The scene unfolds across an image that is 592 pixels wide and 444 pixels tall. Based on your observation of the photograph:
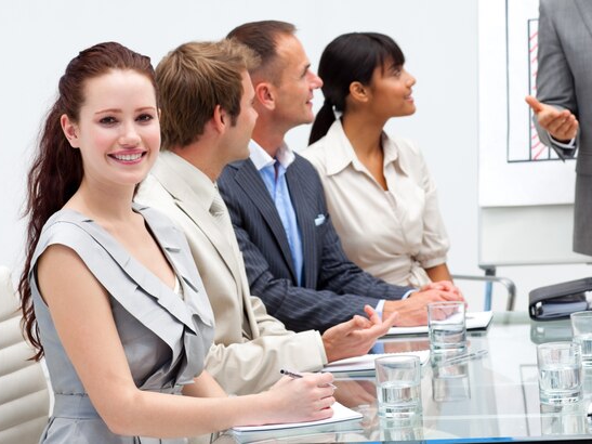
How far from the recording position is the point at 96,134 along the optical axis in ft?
8.88

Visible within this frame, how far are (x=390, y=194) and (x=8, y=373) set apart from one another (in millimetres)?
2099

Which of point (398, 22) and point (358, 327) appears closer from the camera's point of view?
point (358, 327)

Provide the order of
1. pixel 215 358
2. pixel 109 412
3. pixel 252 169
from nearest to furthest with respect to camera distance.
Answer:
pixel 109 412
pixel 215 358
pixel 252 169

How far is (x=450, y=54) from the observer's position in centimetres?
764

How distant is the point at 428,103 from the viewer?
770cm

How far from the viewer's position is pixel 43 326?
2649mm

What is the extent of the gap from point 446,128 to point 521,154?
153 centimetres

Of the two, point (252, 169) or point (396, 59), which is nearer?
point (252, 169)

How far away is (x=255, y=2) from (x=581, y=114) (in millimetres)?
2717

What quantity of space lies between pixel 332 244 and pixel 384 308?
0.66 m

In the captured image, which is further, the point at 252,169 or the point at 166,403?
the point at 252,169

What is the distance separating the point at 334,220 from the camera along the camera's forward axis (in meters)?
5.14

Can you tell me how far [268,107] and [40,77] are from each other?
108 inches

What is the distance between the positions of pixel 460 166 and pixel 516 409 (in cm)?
516

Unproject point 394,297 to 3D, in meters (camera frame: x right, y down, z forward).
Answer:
(0.27, 0.21, 4.61)

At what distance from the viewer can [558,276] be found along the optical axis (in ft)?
26.4

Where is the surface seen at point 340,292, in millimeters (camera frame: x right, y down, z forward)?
(126, 202, 4736)

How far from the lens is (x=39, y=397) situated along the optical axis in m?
3.44

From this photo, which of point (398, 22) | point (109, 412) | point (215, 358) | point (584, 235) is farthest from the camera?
point (398, 22)

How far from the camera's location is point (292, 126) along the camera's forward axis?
474cm

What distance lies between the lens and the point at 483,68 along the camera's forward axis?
617 cm

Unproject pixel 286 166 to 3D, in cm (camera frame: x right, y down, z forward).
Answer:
(-3, -16, 467)
